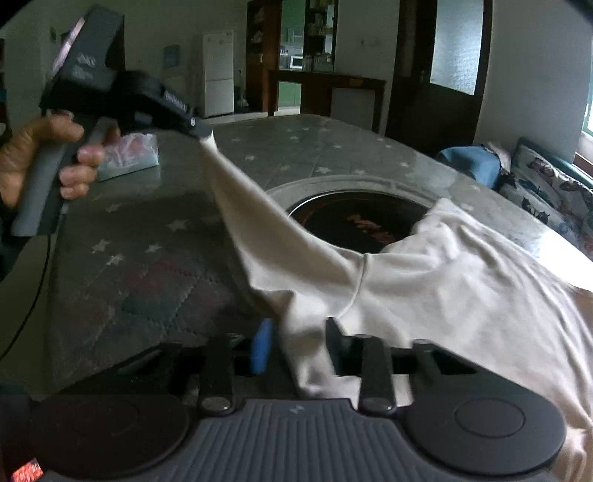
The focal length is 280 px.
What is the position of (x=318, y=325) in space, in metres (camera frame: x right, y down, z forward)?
(0.013, 0.046, 0.180)

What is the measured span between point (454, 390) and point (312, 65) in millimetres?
2885

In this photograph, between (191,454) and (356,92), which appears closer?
(191,454)

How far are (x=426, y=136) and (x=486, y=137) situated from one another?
2.232 ft

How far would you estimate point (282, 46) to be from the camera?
373.1 cm

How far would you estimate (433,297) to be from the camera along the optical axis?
0.21 m

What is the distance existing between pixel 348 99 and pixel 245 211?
2817 millimetres

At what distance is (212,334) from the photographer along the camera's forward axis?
7.31 inches

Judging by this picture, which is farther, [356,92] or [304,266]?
[356,92]

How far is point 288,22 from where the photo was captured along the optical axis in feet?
10.76

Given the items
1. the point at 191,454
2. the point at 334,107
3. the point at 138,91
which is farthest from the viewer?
the point at 334,107

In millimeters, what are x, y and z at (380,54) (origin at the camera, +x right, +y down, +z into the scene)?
(758, -1877, 1969)

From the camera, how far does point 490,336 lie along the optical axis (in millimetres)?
180

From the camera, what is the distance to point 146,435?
0.04 meters

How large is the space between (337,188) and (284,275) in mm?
210

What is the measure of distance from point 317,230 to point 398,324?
0.15 metres

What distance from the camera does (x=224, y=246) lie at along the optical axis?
0.873 feet

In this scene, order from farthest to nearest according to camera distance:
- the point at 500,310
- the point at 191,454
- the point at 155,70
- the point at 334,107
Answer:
the point at 155,70
the point at 334,107
the point at 500,310
the point at 191,454

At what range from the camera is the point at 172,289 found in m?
0.22

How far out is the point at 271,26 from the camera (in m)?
3.22

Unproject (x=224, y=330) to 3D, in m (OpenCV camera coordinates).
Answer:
(-0.054, 0.053, 0.189)

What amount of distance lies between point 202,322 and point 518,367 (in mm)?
253

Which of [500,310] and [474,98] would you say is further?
[474,98]
